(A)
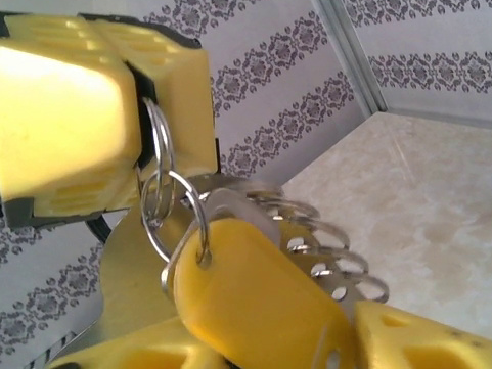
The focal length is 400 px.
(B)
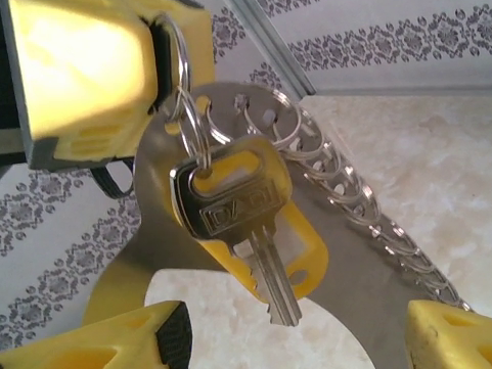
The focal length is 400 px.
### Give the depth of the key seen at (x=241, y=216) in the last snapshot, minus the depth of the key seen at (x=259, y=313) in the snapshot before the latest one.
28 millimetres

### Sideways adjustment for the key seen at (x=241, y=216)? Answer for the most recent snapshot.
left: 14 millimetres

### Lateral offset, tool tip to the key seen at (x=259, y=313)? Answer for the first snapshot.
left: 7 millimetres

